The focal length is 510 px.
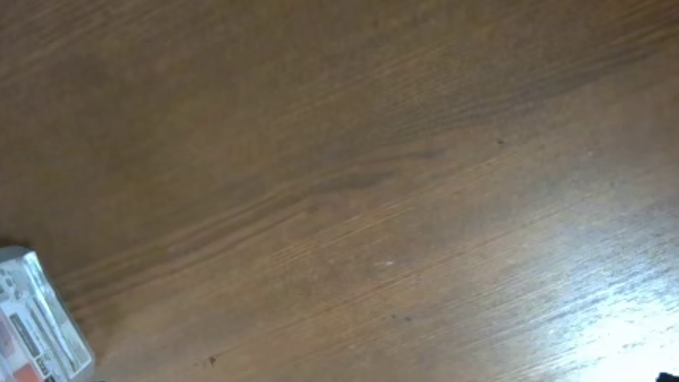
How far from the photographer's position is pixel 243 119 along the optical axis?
0.372 m

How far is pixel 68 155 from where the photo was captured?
1.245 ft

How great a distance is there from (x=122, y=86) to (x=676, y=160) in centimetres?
40.2

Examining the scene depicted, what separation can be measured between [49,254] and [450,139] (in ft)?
1.010

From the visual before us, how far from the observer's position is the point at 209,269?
0.384 meters

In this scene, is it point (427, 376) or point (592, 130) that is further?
point (427, 376)

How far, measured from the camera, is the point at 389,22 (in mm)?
362

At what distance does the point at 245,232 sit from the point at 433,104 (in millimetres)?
165

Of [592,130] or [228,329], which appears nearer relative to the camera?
[592,130]

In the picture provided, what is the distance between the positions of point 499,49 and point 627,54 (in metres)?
0.091

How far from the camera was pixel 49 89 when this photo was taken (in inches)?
14.76

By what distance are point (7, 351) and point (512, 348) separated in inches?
13.51

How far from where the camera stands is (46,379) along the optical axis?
13.04 inches

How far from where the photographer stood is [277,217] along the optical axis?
0.378 meters

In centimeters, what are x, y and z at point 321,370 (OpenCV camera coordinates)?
(-1.4, 13.9, 39.0)

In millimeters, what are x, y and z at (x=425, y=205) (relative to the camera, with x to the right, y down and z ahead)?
(64, 11, 373)

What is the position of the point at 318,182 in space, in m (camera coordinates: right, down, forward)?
(-0.015, -0.006, 0.375)

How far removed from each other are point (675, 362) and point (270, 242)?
0.328 metres

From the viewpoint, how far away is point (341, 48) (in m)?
0.364

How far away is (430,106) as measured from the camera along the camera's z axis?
36.6 centimetres
